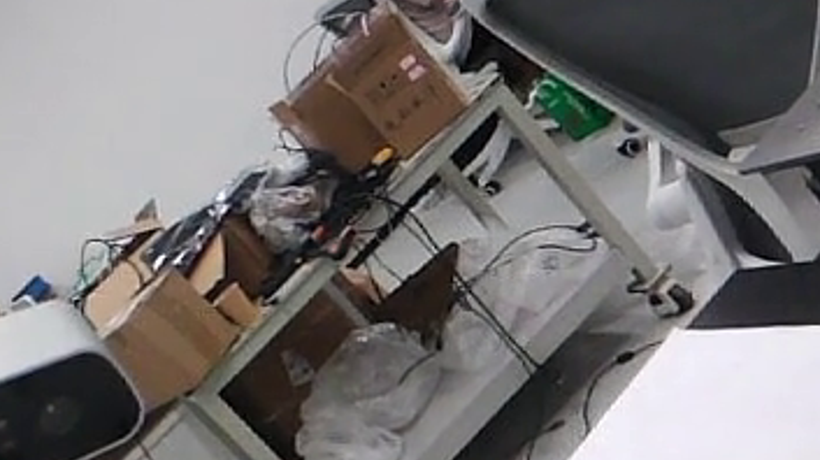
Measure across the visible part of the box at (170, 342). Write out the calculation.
Actual size ≈ 22.0 cm
Endpoints: (130, 298), (203, 379)
Size in pixels = sqrt((203 - 130)^2 + (379 - 298)^2) = 109 px
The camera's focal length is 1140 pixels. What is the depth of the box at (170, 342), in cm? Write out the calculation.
Distance = focal length * actual size / size in pixels = 1140 * 22.0 / 109 = 230.1 cm
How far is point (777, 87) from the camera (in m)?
1.251
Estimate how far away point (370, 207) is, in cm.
237.3
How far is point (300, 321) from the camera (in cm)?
290.4
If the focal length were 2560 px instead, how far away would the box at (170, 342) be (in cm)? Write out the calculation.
Distance = focal length * actual size / size in pixels = 2560 * 22.0 / 109 = 516.7 cm
